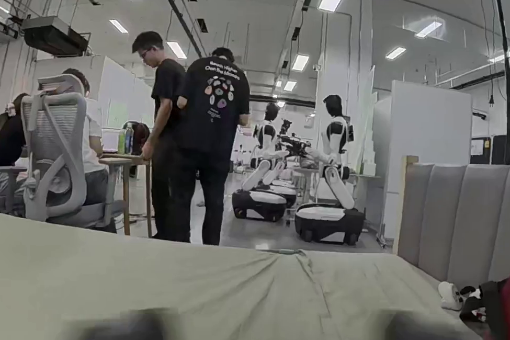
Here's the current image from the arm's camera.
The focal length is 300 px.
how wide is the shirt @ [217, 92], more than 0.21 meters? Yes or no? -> Yes.
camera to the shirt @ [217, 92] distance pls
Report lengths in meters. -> 1.79 meters.
